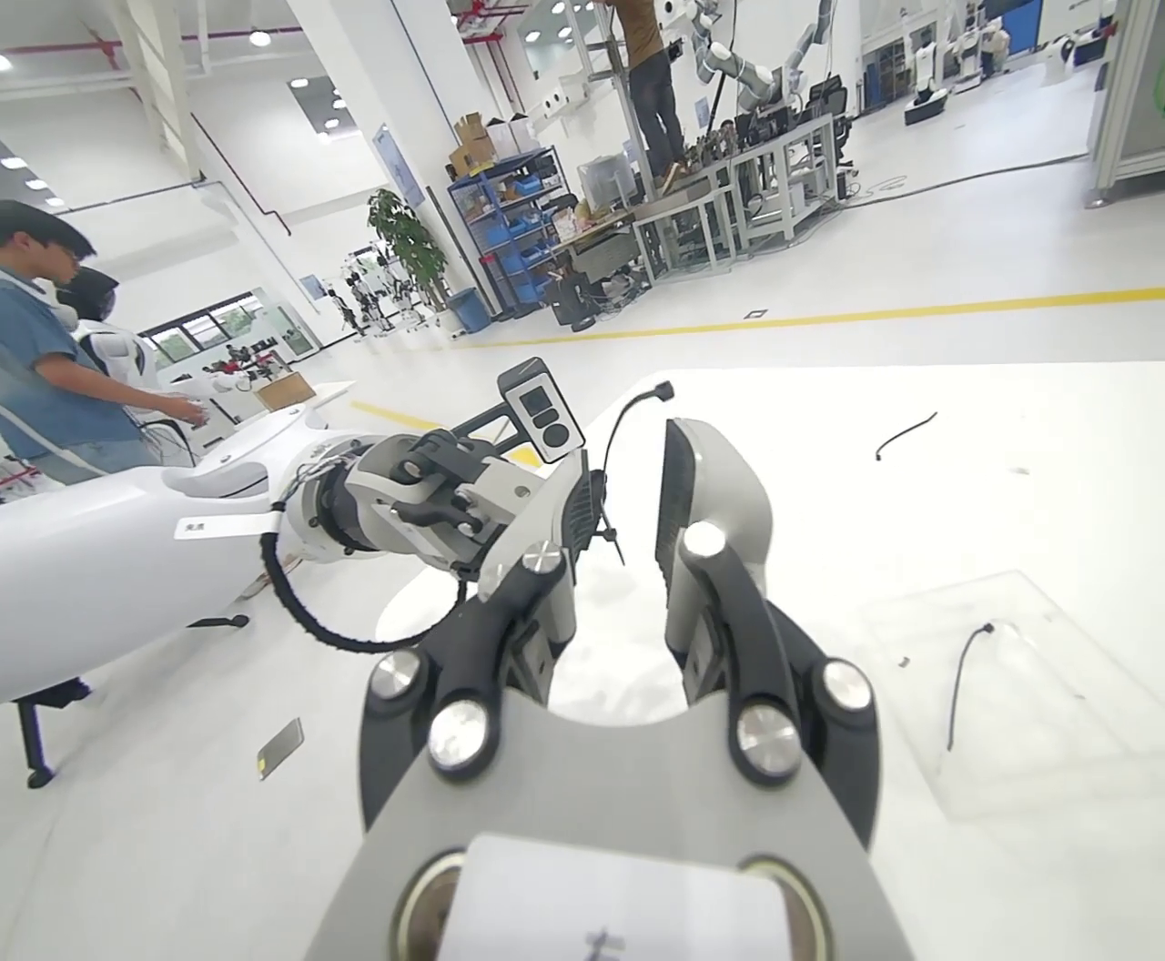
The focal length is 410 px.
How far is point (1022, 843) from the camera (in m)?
0.183
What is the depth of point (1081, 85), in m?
3.747
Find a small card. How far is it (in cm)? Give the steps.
Pixel: (528, 899)
Edge pixels: (454, 897), (782, 897)
Span in the image = 782 - 454 = 328 px
Real span ≈ 3.5 cm
Distance from the camera = focal length × real span / span in the image = 410 × 3.5 / 328 = 4.4 cm
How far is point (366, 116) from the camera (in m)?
4.112
